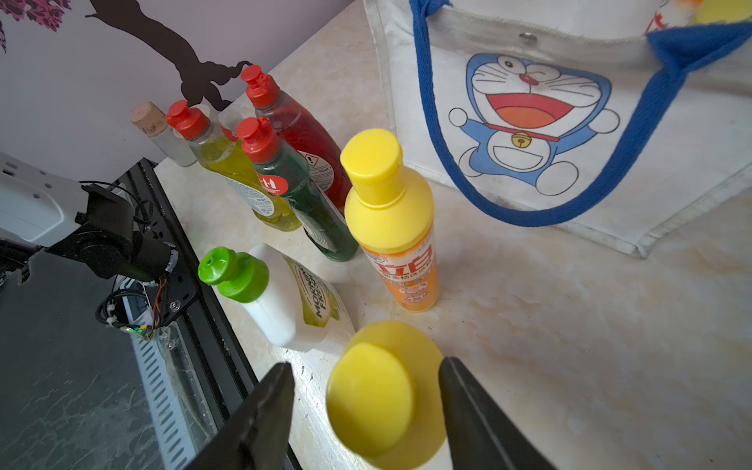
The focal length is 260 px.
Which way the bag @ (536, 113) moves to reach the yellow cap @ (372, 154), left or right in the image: left.
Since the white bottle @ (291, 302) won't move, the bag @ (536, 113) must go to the left in the image to meet it.
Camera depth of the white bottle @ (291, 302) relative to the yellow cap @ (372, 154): farther.
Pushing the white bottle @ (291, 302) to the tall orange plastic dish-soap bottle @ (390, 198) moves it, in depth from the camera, closer
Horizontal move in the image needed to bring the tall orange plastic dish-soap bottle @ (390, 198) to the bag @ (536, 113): right.
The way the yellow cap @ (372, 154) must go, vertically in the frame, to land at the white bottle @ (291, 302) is down.
